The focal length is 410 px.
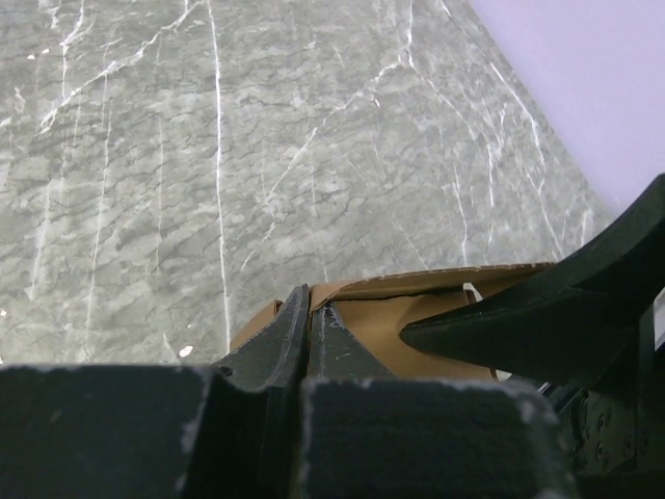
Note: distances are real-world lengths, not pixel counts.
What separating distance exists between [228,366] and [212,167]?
0.245 m

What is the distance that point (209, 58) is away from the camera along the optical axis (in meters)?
0.335

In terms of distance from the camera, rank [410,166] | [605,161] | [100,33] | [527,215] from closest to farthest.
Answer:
[100,33], [410,166], [527,215], [605,161]

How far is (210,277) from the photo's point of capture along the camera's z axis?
268 millimetres

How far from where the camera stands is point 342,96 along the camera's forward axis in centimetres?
38.3

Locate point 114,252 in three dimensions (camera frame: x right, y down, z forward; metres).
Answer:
(-0.134, 0.000, 0.250)

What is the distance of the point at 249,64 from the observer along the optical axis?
0.351 meters

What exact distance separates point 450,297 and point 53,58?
0.309 meters

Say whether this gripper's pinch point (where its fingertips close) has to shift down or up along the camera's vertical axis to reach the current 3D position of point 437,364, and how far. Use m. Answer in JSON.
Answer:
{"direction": "down", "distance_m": 0.037}

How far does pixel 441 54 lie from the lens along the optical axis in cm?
47.9

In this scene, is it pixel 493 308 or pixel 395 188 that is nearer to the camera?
pixel 493 308

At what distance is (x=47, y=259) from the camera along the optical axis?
0.765 feet

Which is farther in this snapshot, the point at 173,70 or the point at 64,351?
the point at 173,70

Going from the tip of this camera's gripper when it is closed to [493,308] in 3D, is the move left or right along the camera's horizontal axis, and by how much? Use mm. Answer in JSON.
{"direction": "right", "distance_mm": 67}

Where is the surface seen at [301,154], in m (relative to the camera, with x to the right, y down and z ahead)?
(-0.024, -0.081, 0.337)

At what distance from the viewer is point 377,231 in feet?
1.116

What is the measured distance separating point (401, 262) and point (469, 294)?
0.126 metres

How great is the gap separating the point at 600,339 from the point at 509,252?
0.903 ft

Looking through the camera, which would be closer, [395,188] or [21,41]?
[21,41]

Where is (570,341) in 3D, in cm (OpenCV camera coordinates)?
(8.5, 3.2, 14.3)

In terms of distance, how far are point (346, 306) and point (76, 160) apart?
0.204 meters

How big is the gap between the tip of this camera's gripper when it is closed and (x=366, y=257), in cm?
18.0

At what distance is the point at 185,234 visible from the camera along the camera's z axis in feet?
0.892

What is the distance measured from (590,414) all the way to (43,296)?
274mm

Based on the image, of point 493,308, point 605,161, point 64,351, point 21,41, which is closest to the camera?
point 493,308

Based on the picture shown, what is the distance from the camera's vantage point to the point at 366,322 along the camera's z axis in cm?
19.2

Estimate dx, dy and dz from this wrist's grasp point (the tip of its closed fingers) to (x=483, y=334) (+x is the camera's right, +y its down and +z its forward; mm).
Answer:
(66, 15, 11)
